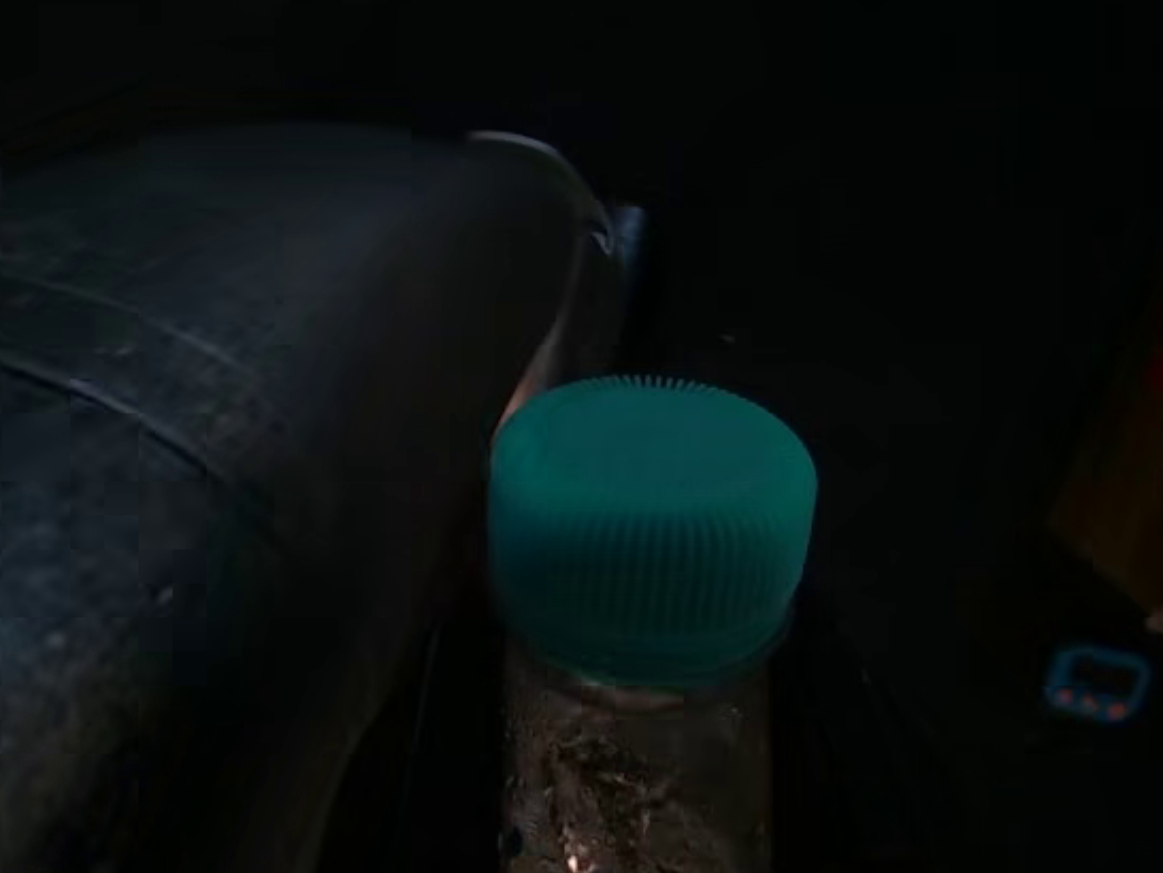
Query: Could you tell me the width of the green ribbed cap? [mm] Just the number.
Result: 27
